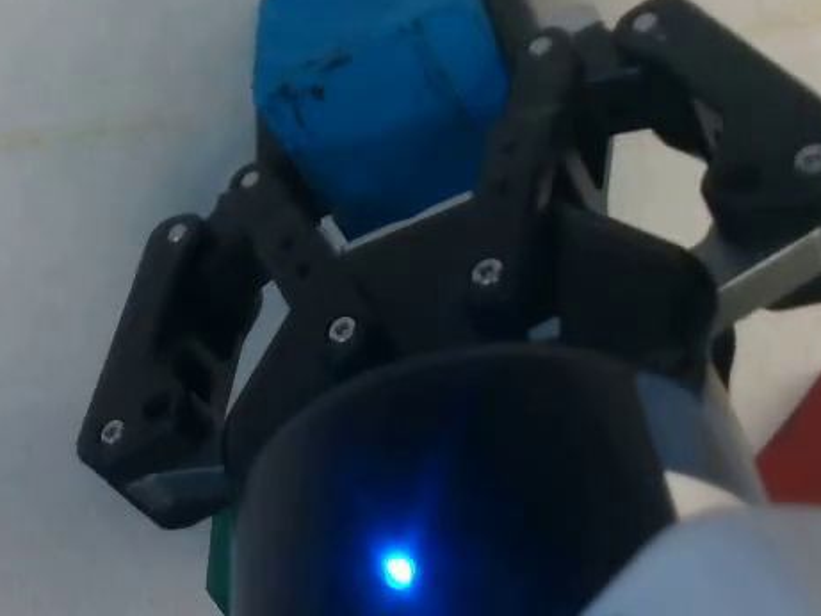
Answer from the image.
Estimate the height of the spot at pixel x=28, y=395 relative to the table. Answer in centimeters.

roughly 0.0 cm

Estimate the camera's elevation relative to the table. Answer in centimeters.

roughly 24.3 cm

